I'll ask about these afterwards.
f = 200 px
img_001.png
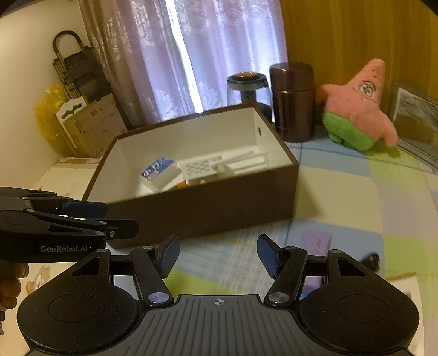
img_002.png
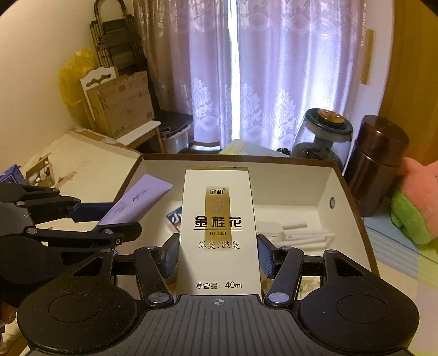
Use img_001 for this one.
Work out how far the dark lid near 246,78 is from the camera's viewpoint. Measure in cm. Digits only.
44.6
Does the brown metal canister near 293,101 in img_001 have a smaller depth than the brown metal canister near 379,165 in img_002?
nope
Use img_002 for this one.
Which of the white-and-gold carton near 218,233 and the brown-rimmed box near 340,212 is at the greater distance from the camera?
brown-rimmed box
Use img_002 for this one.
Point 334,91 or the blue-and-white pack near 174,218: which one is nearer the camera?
blue-and-white pack near 174,218
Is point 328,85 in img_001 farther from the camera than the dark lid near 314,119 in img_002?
yep
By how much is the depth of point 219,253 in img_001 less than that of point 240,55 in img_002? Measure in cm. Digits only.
85.5
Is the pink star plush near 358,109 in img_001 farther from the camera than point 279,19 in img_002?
nope
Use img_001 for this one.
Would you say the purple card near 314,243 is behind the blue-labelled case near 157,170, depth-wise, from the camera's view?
nope
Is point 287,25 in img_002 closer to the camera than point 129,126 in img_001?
yep
